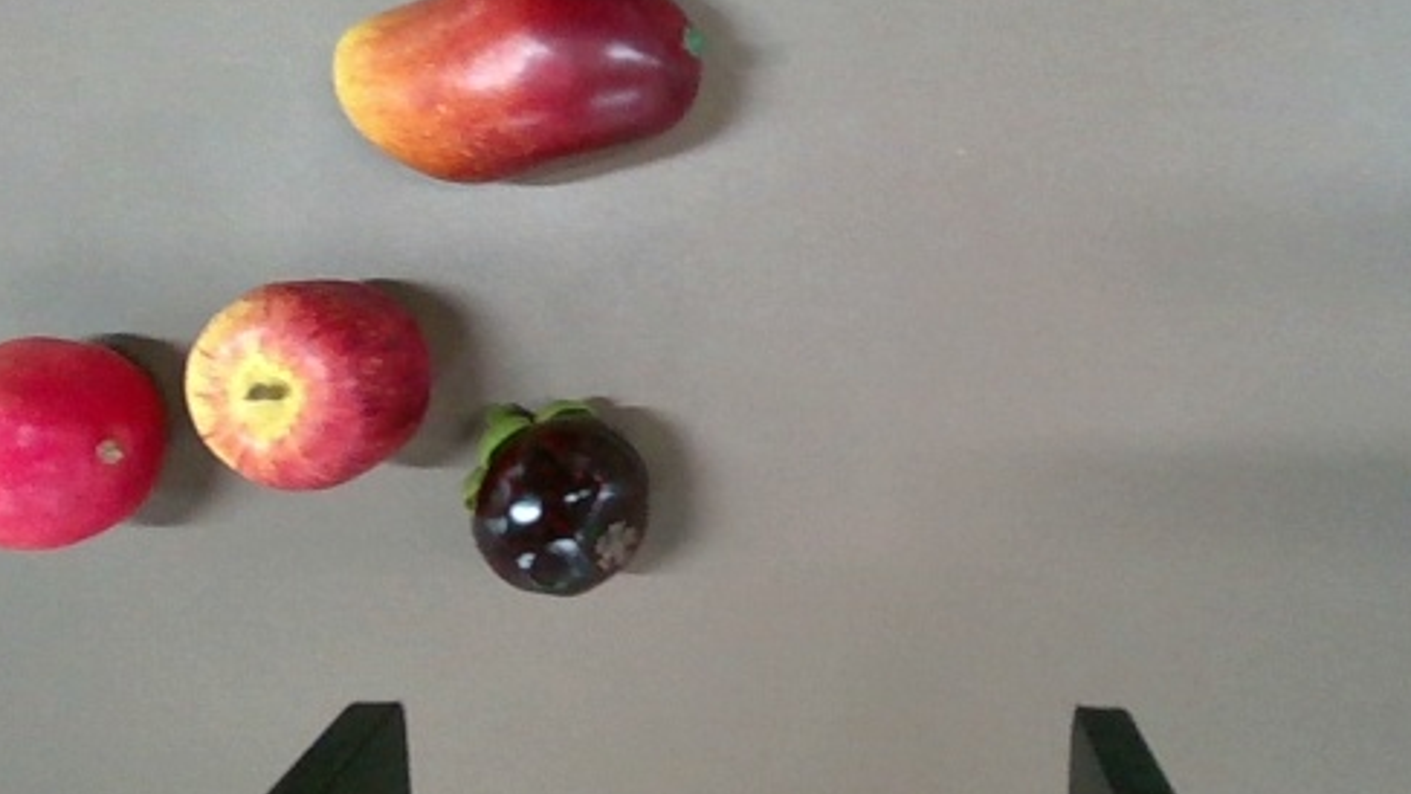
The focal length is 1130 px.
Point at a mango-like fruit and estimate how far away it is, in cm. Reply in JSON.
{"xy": [517, 65], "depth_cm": 33.4}
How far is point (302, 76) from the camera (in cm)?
40.6
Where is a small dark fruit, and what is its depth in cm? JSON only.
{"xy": [557, 505], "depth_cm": 36.0}
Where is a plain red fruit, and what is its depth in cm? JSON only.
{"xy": [36, 439], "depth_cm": 37.5}
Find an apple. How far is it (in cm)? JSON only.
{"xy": [308, 386], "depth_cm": 35.5}
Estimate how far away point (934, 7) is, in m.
0.368
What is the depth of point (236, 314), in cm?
36.0
